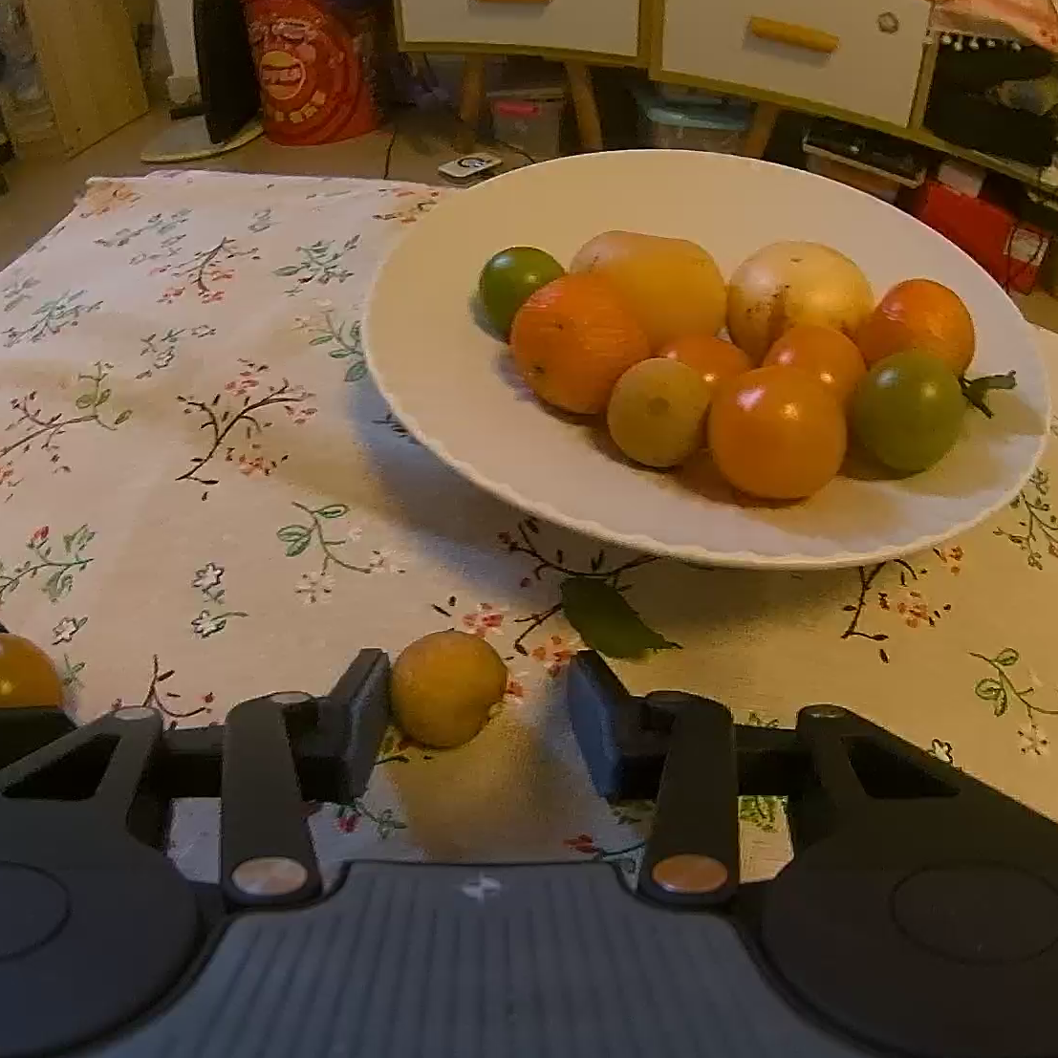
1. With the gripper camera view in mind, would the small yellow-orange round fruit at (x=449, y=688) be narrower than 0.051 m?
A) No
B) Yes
B
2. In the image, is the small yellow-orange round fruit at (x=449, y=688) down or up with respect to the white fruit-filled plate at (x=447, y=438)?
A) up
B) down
B
